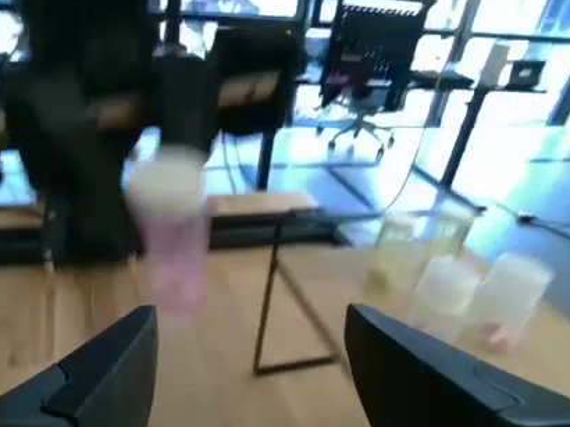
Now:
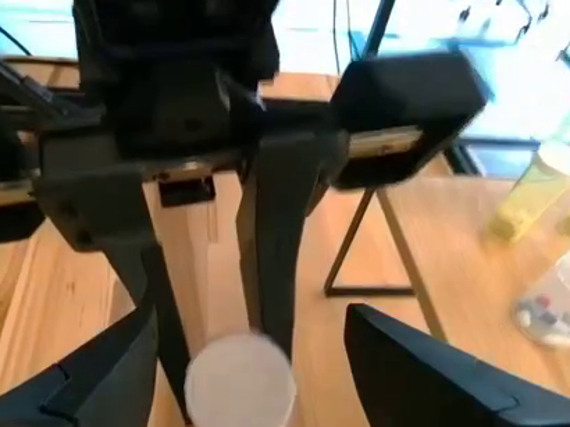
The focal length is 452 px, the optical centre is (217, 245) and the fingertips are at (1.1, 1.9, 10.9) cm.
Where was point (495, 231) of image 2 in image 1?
[374, 283]
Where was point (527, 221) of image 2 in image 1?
[394, 271]
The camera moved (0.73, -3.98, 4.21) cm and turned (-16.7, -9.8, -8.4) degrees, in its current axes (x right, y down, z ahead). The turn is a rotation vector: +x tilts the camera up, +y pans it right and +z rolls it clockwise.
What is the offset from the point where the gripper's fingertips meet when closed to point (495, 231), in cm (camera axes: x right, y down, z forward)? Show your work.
Same point in image 1: (374, 283)
Lens distortion: small
Corrected for the turn = (374, 283) rotated by (16.7, 9.8, 8.4) degrees = (472, 179)
Shift in y = 179 - 231 = -52 px
Pixels from centre = 179 - 245 = -66 px
Depth = (focal length * move down - pixels from centre * move ahead) / shift = (452 * (-3.98) - (-66) * 4.21) / (-52) = (-1798.96 - (-277.86)) / (-52) = -1521.1 / (-52) = 29.3 cm
Right of the camera ≈ 18.3 cm
Down from the camera ≈ -0.9 cm
Offset = (right, down, depth) - fingertips = (18.3, -0.9, 29.3) - (1.1, 1.9, 10.9) = (17.2, -2.8, 18.4) cm
Between the fingers? no
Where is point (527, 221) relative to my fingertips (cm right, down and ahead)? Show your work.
Same point in image 1: (394, 271)
Lens distortion: small
Corrected for the turn = (394, 271) rotated by (16.7, 9.8, 8.4) degrees = (499, 169)
Shift in y = 169 - 221 = -52 px
Pixels from centre = 169 - 245 = -76 px
Depth = (focal length * move down - pixels from centre * move ahead) / shift = (452 * (-3.98) - (-76) * 4.21) / (-52) = (-1798.96 - (-319.96)) / (-52) = -1479 / (-52) = 28.4 cm
Right of the camera ≈ 19.7 cm
Down from the camera ≈ -1.5 cm
Offset = (right, down, depth) - fingertips = (19.7, -1.5, 28.4) - (1.1, 1.9, 10.9) = (18.6, -3.4, 17.5) cm
Between the fingers? no
